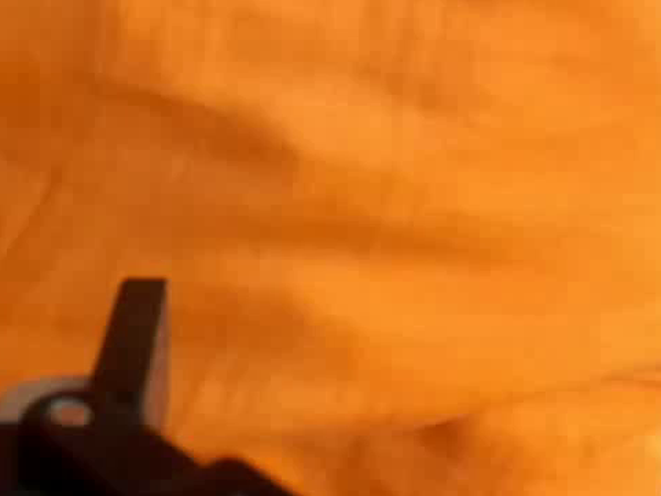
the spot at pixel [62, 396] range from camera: 0.115 metres.
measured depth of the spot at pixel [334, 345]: 0.265 metres.
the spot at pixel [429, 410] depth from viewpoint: 0.282 metres.
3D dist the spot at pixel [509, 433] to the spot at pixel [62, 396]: 0.196 metres.
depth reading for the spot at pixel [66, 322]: 0.252 metres.
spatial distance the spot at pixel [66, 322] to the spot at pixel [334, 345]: 0.069 metres.
